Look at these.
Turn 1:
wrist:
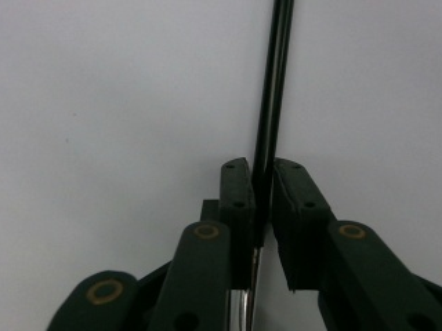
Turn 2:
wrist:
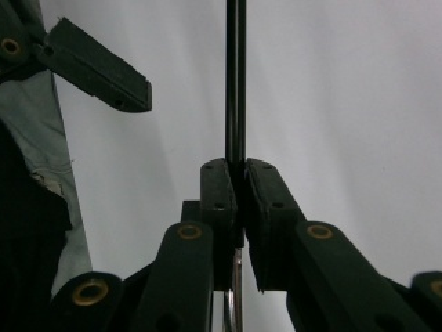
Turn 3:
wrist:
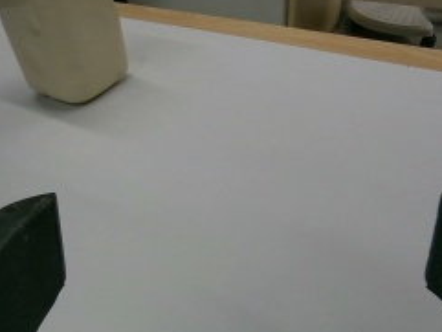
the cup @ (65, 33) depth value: 31.8 cm
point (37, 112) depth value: 36.0 cm
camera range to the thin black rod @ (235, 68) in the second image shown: 8.5 cm
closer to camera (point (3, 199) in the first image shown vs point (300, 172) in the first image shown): point (300, 172) in the first image shown
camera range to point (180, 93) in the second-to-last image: 20.4 cm
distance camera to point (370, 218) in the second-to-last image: 18.0 cm
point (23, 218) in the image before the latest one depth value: 23.7 cm
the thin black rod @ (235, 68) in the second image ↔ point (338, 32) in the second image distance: 14.6 cm
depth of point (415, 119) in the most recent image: 31.5 cm
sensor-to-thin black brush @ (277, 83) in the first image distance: 10.6 cm
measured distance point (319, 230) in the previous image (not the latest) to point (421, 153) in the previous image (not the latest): 14.9 cm
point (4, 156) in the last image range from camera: 31.0 cm
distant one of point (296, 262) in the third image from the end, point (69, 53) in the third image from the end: point (69, 53) in the third image from the end
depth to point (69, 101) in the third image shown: 35.8 cm
